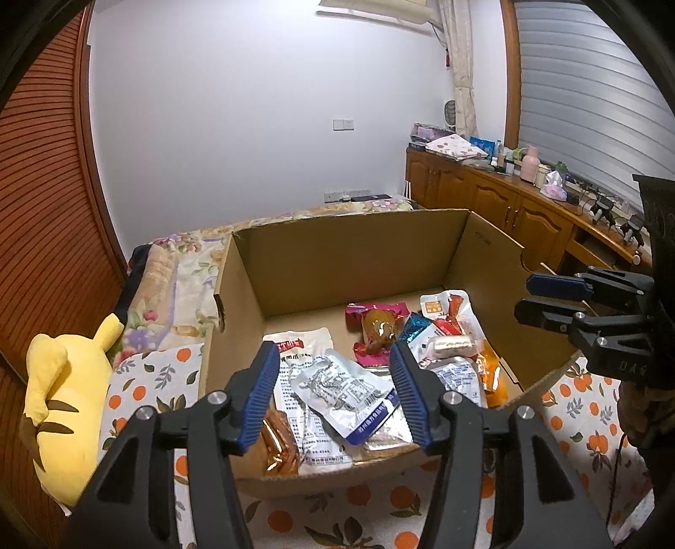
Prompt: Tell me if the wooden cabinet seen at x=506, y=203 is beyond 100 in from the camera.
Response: nope

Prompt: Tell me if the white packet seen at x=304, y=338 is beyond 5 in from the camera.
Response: yep

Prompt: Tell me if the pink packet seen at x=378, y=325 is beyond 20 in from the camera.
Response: nope

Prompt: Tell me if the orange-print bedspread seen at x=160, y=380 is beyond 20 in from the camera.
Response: nope

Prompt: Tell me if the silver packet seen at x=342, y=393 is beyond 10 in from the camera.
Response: nope

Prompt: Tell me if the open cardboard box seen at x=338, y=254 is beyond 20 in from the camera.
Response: nope

